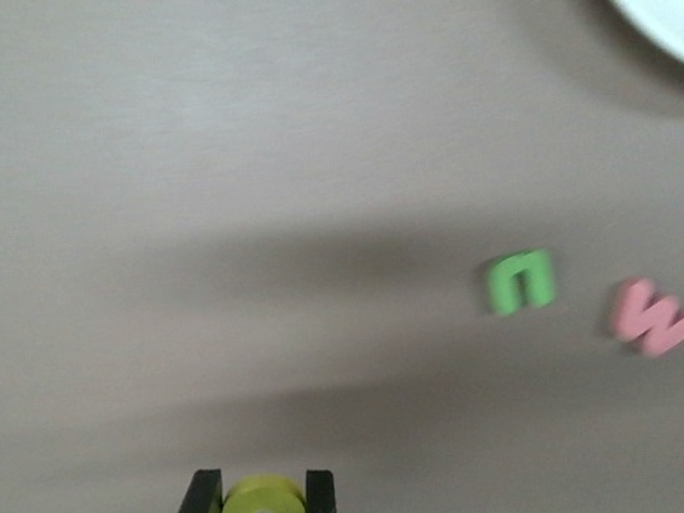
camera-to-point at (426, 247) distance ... 24.8 cm
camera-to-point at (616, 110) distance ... 24.4 cm
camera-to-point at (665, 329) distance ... 25.3 cm
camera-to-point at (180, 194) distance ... 23.7 cm
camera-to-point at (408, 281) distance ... 25.0 cm
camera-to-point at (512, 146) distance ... 24.4 cm
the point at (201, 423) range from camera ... 25.4 cm
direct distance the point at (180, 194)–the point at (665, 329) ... 21.3 cm
